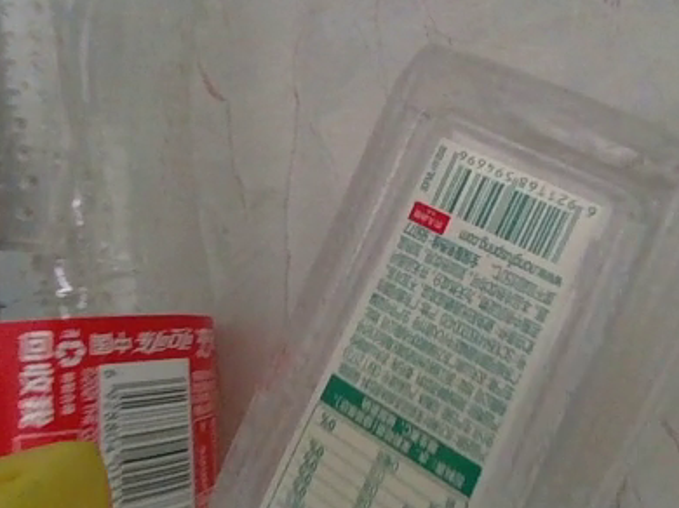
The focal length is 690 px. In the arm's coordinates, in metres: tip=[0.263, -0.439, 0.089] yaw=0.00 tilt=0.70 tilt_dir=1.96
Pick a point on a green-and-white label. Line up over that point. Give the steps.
Green-and-white label: at (444, 345)
Where the gripper would land: (406, 473)
Gap right in the image ≈ 0.006 m
Gap up in the image ≈ 0.018 m
Image right, in the arm's axes = (cos(yaw), sin(yaw)) = (cos(0.00), sin(0.00)) = (1.000, 0.000)
Image up, in the arm's axes = (-sin(yaw), cos(yaw)) = (0.000, 1.000)
Move = gap right * image right + gap up * image up = 0.006 * (1.000, 0.000) + 0.018 * (0.000, 1.000) = (0.006, 0.018) m
Target = tip + move = (0.263, -0.439) + (0.006, 0.018) = (0.269, -0.421) m
Distance to move = sqrt(0.006^2 + 0.018^2) = 0.019 m
Already lined up (within 0.02 m)? 0.019 < 0.02, so yes
